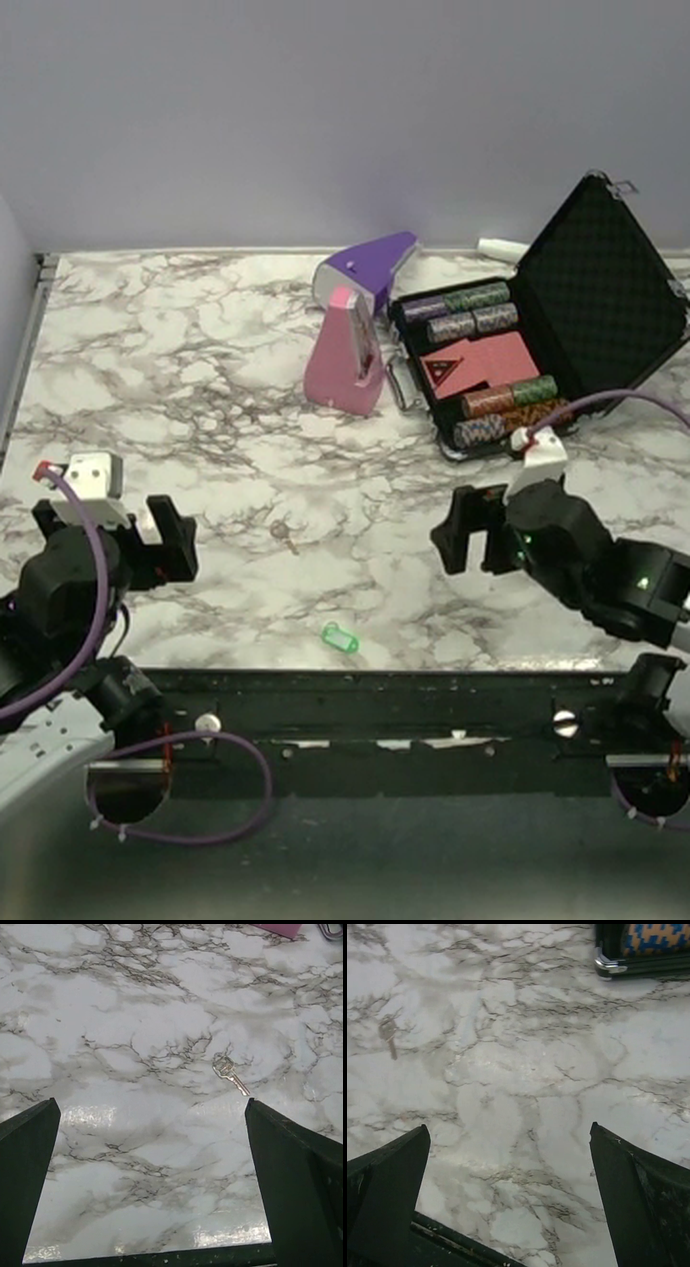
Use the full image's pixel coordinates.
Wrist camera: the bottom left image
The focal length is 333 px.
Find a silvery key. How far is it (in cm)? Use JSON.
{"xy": [231, 1075], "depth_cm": 38.4}
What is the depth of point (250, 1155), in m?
0.36
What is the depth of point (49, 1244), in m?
0.30
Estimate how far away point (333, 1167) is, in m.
0.08
